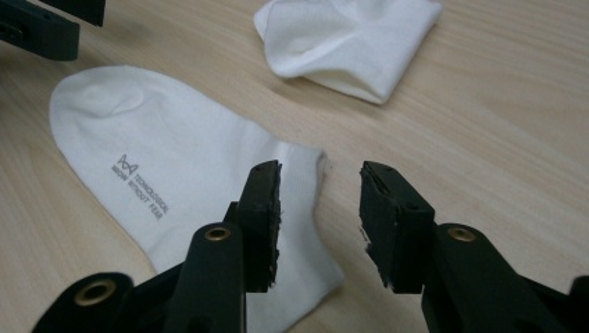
> I need the actual distance from the spot at pixel [442, 157] to the flat sock @ [174, 167], not the on-screen one.
a: 13.2 cm
b: 7.1 cm
a
> If I'm looking through this camera, how far away is the flat sock @ [174, 167]?
a: 4.0 cm
b: 2.0 cm
c: 7.9 cm
d: 15.4 cm
d
> how much further is the spot at pixel [453, 89] than the spot at pixel [281, 293] from the cam
a: 2.7 cm
b: 4.3 cm
b
> What depth does the camera see the spot at pixel [172, 65] at?
a: 11.4 cm
b: 19.6 cm
b
> What's the spatial distance between the spot at pixel [349, 142] and the spot at pixel [263, 286]?
a: 9.7 cm
b: 28.2 cm
c: 16.6 cm
a
